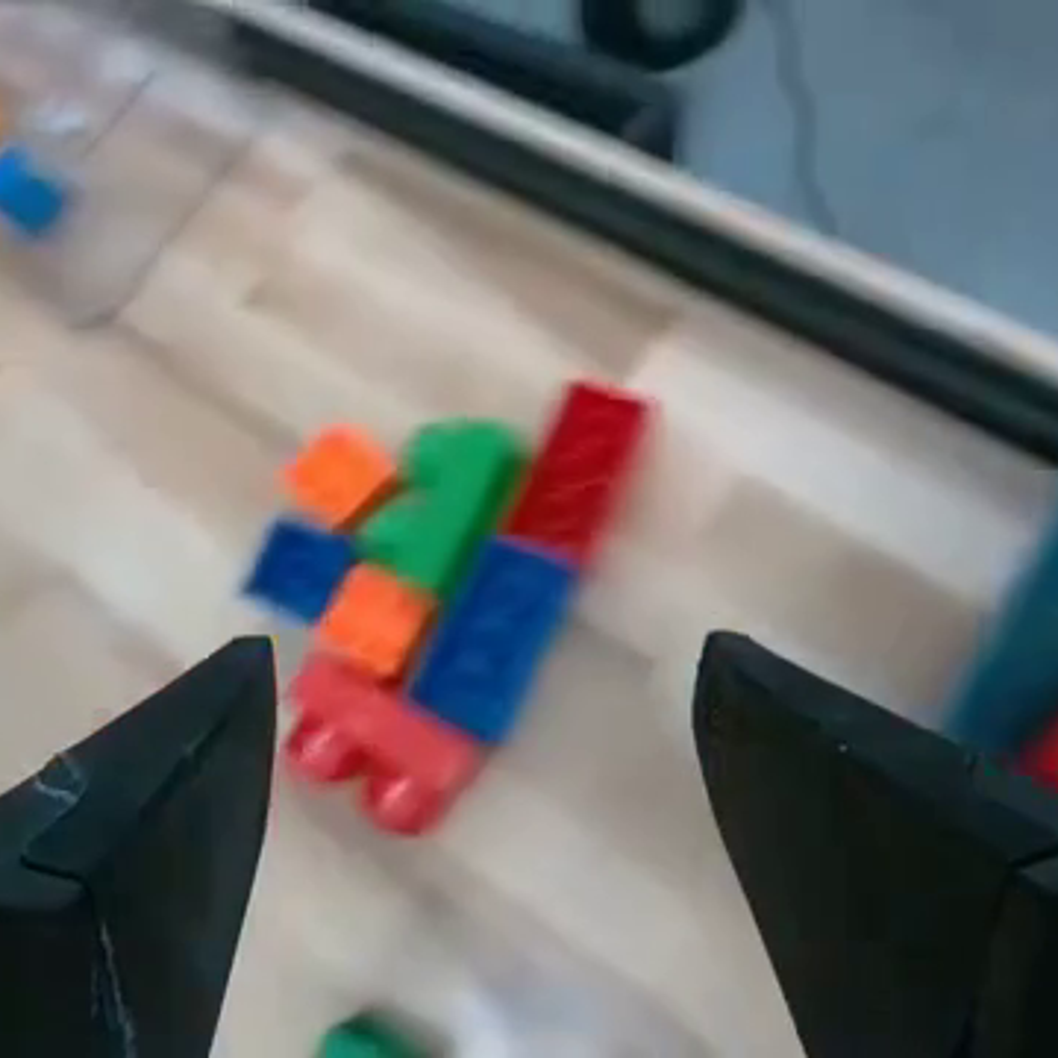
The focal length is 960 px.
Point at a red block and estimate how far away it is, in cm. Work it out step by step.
Position in the image: (580, 471)
Edges: (544, 548), (616, 391)
Size in the image = √((616 − 544)² + (548 − 391)²) = 173 px
Actual size ≈ 6.2 cm
Depth = focal length × actual size / size in the image = 960 × 6.2 / 173 = 34.4 cm
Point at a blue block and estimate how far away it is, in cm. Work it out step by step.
Position in the image: (501, 621)
Edges: (452, 724), (535, 552)
Size in the image = √((535 − 452)² + (724 − 552)²) = 191 px
Actual size ≈ 6.3 cm
Depth = focal length × actual size / size in the image = 960 × 6.3 / 191 = 31.7 cm
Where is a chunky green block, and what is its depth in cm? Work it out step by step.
Position in the image: (462, 456)
Edges: (400, 575), (485, 421)
Size in the image = √((485 − 400)² + (575 − 421)²) = 176 px
Actual size ≈ 6.1 cm
Depth = focal length × actual size / size in the image = 960 × 6.1 / 176 = 33.3 cm
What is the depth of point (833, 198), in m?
1.280
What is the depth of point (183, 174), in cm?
44.8
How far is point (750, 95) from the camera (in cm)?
136.3
